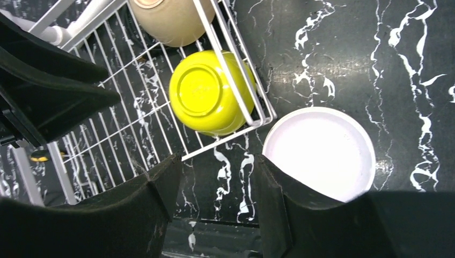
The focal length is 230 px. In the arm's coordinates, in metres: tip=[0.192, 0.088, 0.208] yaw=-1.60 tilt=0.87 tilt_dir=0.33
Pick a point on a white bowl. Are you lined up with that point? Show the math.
White bowl: pixel (318, 145)
Spot straight below the gripper: (274, 134)
Gap right in the image ≈ 0.060 m
Gap up in the image ≈ -0.007 m
Image right, in the arm's axes = (cos(yaw), sin(yaw)) = (cos(-1.60), sin(-1.60)) = (-0.029, -1.000)
Image up, in the arm's axes = (-sin(yaw), cos(yaw)) = (1.000, -0.029)
Move = gap right × image right + gap up × image up = 0.060 × (-0.029, -1.000) + (-0.007) × (1.000, -0.029) = (-0.009, -0.060) m
Target = tip + move = (0.192, 0.088) + (-0.009, -0.060) = (0.183, 0.028) m
Length of the move = √((-0.009)² + (-0.060)²) = 0.061 m
Lined up (within 0.02 m)? 0.061 ≥ 0.02, so no
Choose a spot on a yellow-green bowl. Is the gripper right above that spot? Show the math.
Yellow-green bowl: pixel (204, 105)
Spot straight below the gripper: (274, 134)
Gap right in the image ≈ -0.061 m
Gap up in the image ≈ 0.039 m
Image right, in the arm's axes = (cos(yaw), sin(yaw)) = (cos(-1.60), sin(-1.60)) = (-0.029, -1.000)
Image up, in the arm's axes = (-sin(yaw), cos(yaw)) = (1.000, -0.029)
Move = gap right × image right + gap up × image up = -0.061 × (-0.029, -1.000) + 0.039 × (1.000, -0.029) = (0.041, 0.060) m
Target = tip + move = (0.192, 0.088) + (0.041, 0.060) = (0.233, 0.148) m
Length of the move = √(0.041² + 0.060²) = 0.073 m
Lined up (within 0.02 m)? 0.073 ≥ 0.02, so no
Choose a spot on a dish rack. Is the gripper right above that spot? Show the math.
Dish rack: pixel (100, 141)
Spot straight below the gripper: (274, 134)
Gap right in the image ≈ -0.341 m
Gap up in the image ≈ -0.022 m
Image right, in the arm's axes = (cos(yaw), sin(yaw)) = (cos(-1.60), sin(-1.60)) = (-0.029, -1.000)
Image up, in the arm's axes = (-sin(yaw), cos(yaw)) = (1.000, -0.029)
Move = gap right × image right + gap up × image up = -0.341 × (-0.029, -1.000) + (-0.022) × (1.000, -0.029) = (-0.012, 0.342) m
Target = tip + move = (0.192, 0.088) + (-0.012, 0.342) = (0.180, 0.430) m
Length of the move = √((-0.012)² + 0.342²) = 0.342 m
Lined up (within 0.02 m)? 0.342 ≥ 0.02, so no
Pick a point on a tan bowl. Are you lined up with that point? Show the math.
Tan bowl: pixel (168, 18)
Spot straight below the gripper: (274, 134)
Gap right in the image ≈ -0.112 m
Gap up in the image ≈ 0.145 m
Image right, in the arm's axes = (cos(yaw), sin(yaw)) = (cos(-1.60), sin(-1.60)) = (-0.029, -1.000)
Image up, in the arm's axes = (-sin(yaw), cos(yaw)) = (1.000, -0.029)
Move = gap right × image right + gap up × image up = -0.112 × (-0.029, -1.000) + 0.145 × (1.000, -0.029) = (0.148, 0.108) m
Target = tip + move = (0.192, 0.088) + (0.148, 0.108) = (0.340, 0.196) m
Length of the move = √(0.148² + 0.108²) = 0.183 m
Lined up (within 0.02 m)? 0.183 ≥ 0.02, so no
